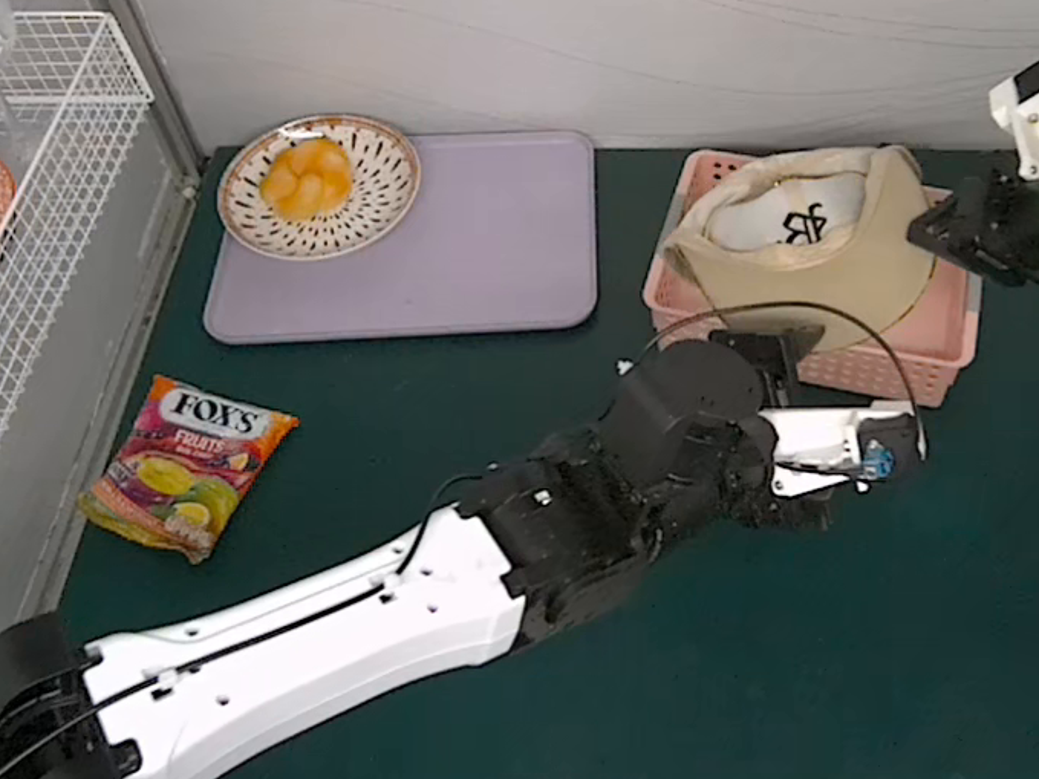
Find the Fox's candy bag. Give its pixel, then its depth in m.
(192, 449), 0.982 m
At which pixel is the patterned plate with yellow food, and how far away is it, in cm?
(302, 187), 115.5 cm
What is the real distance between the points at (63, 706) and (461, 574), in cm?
16.9
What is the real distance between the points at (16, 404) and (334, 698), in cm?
31.0
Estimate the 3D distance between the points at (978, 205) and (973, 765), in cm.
44.0
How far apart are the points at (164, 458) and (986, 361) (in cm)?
71.6
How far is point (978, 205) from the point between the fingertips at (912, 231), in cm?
11.0
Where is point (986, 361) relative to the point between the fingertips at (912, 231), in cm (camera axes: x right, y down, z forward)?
10.2, 10.9, 18.2
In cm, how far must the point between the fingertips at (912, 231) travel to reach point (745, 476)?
24.3
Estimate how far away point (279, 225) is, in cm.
115.7
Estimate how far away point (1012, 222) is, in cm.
68.9
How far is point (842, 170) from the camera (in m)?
0.919
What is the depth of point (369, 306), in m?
1.099
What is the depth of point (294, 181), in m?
1.156
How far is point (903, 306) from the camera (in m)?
0.763
